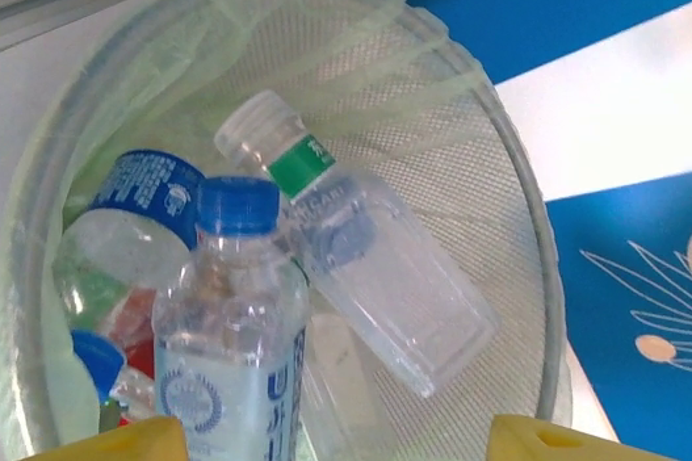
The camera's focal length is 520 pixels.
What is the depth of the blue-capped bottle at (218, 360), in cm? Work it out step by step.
Physical size ≈ 5.9 cm
Edge pixels: (155, 355), (300, 368)
Size in pixels = √((300 − 155)² + (368 − 355)²) = 146 px
Distance from the camera = focal length × physical size / size in pixels = 520 × 5.9 / 146 = 21.0 cm
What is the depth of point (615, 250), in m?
0.480
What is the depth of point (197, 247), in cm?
21.0
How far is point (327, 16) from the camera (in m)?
0.220
